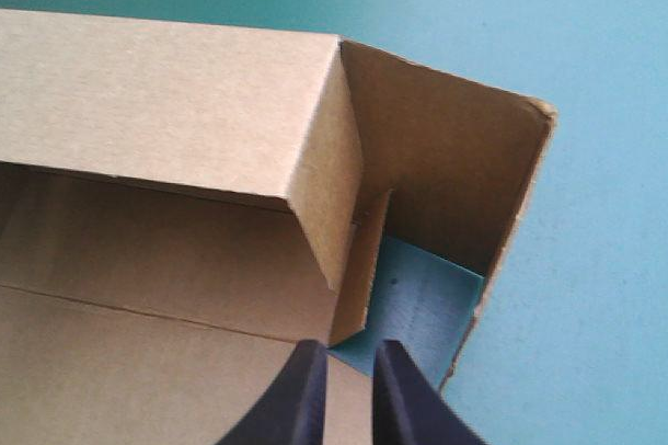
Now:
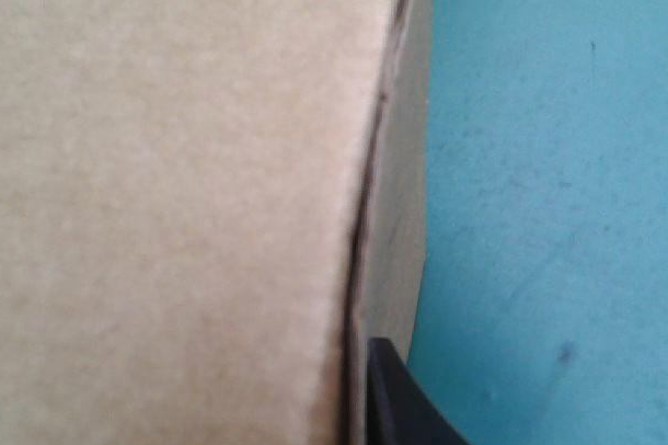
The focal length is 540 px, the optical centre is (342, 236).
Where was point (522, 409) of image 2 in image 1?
[422, 284]
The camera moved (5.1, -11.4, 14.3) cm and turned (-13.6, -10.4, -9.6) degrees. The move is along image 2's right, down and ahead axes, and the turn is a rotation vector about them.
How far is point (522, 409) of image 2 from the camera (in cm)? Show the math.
Match in image 1: (422, 284)
Lens distortion: small
With the camera's turn undone = (422, 284) rotated by (13.6, 10.4, 9.6) degrees = (528, 177)
Parallax in y = 177 − 409 = -232 px
Pixels from centre = 177 − 236 = -59 px
Depth = (focal length × move down − pixels from centre × move ahead) ÷ parallax = (540 × (-11.4) − (-59) × 14.3) ÷ (-232) = (-6156 − (-843.7)) ÷ (-232) = -5312.3 ÷ (-232) = 22.9 cm
